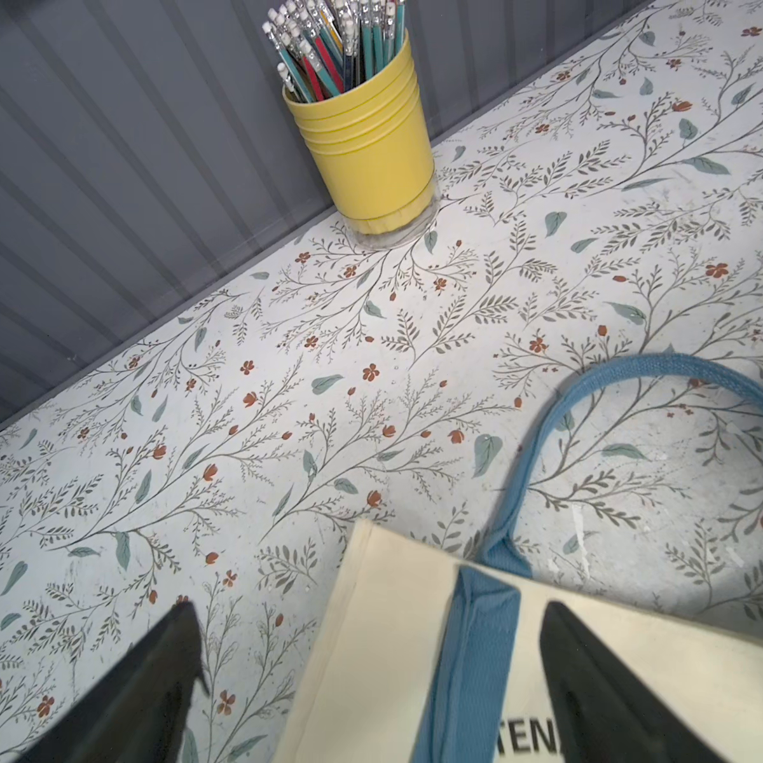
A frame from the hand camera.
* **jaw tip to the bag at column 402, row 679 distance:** 15.4 centimeters
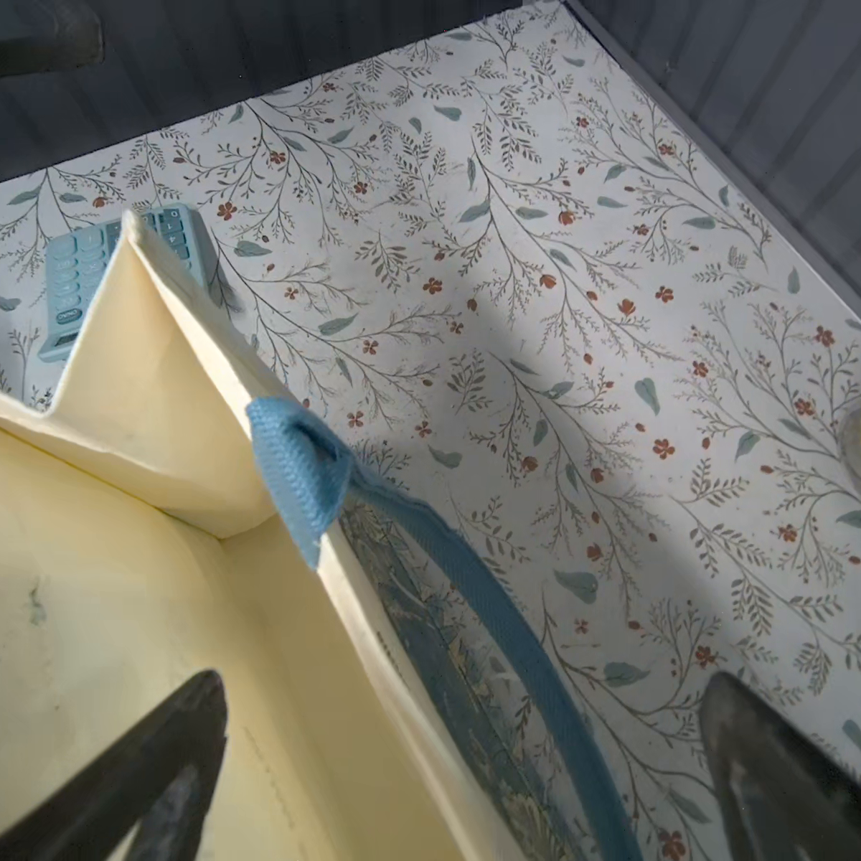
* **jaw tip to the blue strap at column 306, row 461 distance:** 6.4 centimeters
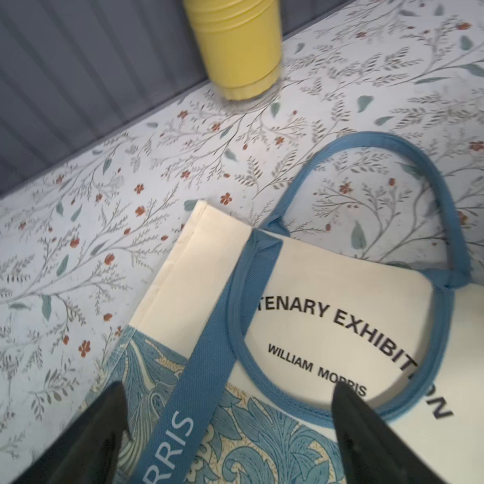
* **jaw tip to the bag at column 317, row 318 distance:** 17.9 centimeters
